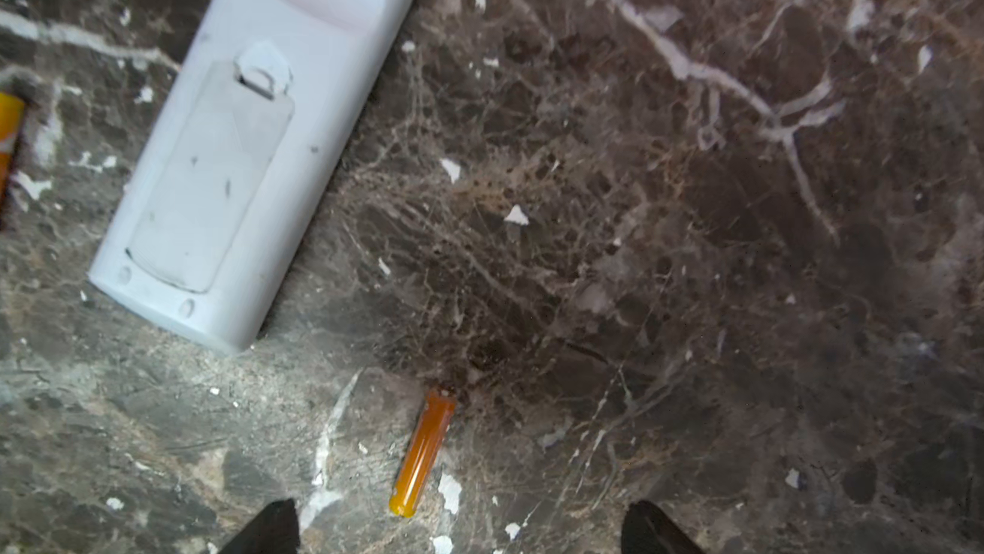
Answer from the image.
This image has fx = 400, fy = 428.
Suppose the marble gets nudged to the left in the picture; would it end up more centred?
Yes.

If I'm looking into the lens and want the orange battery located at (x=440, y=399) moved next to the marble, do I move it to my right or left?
Left.

